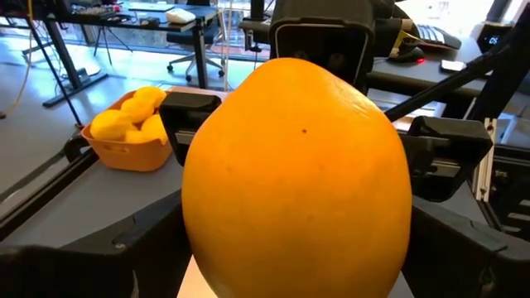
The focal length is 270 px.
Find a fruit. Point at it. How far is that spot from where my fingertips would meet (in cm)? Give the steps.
Where the fingertips would meet: pixel (292, 198), depth ≈ 11.0 cm
Fruit: pixel (296, 195), depth ≈ 6.4 cm
Ahead = object depth - fingertip depth = 6.4 - 11.0 = -4.6 cm
Right of the fingertips ≈ -0.3 cm
Down from the fingertips ≈ -0.9 cm
Distance = sqrt(ahead^2 + right^2 + down^2) = sqrt((-4.6)^2 + (-0.3)^2 + (-0.9)^2) = 4.7 cm
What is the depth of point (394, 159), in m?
0.071
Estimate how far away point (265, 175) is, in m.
0.065
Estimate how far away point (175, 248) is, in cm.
8.3
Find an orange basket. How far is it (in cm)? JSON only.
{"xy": [141, 157], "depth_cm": 48.4}
